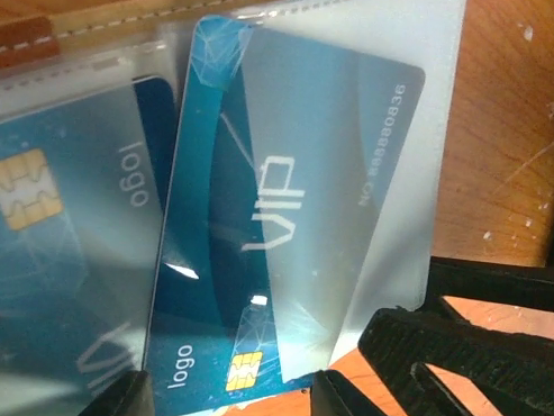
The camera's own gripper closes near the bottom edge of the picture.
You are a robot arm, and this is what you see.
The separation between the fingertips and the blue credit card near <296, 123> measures 6 cm.
